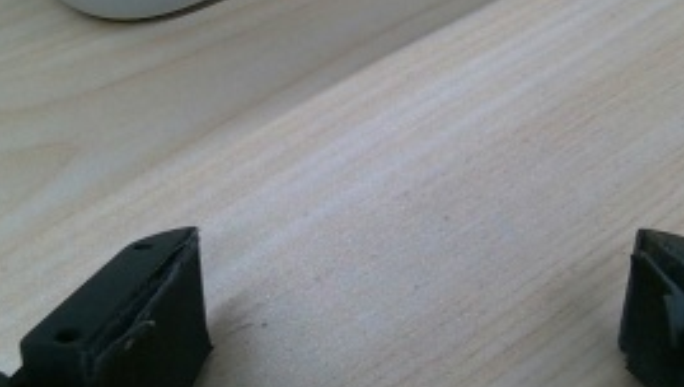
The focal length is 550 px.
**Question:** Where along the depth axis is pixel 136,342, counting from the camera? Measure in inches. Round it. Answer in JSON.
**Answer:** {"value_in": 3}

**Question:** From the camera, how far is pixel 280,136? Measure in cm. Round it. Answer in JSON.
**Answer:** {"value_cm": 13}

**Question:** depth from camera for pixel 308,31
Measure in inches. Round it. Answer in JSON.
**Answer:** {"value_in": 6}

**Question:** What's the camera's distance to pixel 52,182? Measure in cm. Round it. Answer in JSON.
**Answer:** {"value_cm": 12}

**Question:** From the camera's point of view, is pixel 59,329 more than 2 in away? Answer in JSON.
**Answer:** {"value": true}

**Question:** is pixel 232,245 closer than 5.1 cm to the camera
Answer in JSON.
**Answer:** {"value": false}

